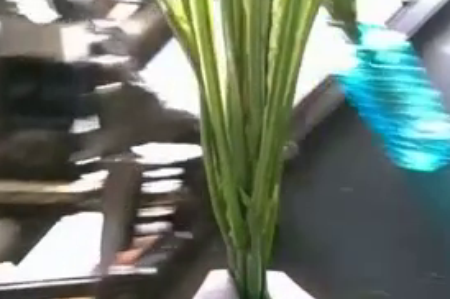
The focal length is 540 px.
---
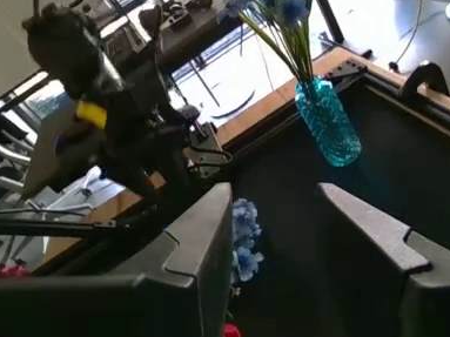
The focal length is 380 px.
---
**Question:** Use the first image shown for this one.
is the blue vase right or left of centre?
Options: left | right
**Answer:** right

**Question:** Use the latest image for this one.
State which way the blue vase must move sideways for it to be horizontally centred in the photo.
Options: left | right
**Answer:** left

